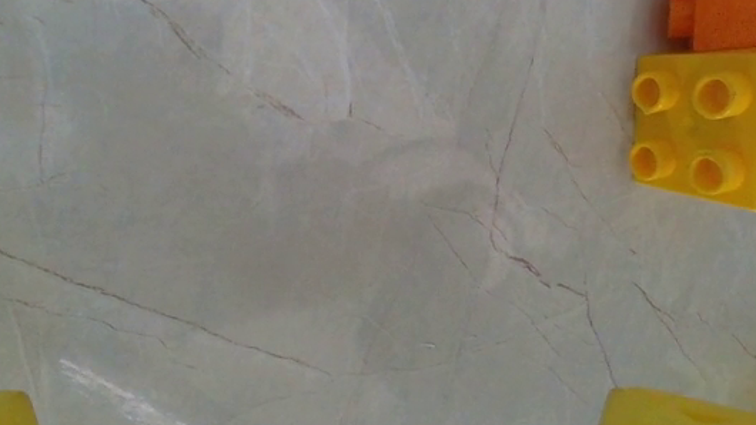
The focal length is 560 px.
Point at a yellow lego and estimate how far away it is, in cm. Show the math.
Location: (706, 106)
Edges: (703, 53), (703, 197)
Size in pixels = 197 - 53 = 144 px
Physical size ~ 3.0 cm
Depth = focal length * physical size / size in pixels = 560 * 3.0 / 144 = 11.7 cm
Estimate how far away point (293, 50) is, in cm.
11.0
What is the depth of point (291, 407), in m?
0.128
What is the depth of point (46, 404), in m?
0.112
